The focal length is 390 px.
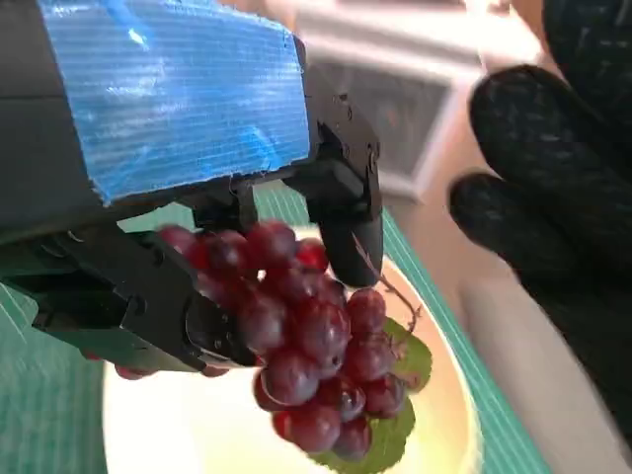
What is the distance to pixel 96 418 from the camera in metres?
0.27

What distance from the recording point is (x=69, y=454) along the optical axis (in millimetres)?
247

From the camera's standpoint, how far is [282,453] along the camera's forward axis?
26.7cm

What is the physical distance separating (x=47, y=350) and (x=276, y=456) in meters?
0.19

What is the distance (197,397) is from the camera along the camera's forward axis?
283 mm

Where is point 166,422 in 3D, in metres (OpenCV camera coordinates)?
(-0.098, 0.121, 0.255)

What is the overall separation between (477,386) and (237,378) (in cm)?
20.2

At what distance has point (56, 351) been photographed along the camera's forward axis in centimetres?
29.2

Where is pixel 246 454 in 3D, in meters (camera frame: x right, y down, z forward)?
(-0.047, 0.147, 0.262)

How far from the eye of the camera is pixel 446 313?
1.244 ft

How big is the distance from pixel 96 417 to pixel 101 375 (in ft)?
0.10

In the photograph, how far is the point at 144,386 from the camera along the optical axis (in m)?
0.25

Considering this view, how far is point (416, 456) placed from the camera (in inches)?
10.47

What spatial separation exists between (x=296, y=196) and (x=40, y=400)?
0.31 meters

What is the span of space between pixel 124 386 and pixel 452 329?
28.1 centimetres

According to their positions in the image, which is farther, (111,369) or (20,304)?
(20,304)

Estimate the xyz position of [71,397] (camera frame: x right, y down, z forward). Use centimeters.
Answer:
(-17.2, 11.2, 27.1)

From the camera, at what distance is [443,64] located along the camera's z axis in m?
0.98

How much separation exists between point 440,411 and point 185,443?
7.03 inches
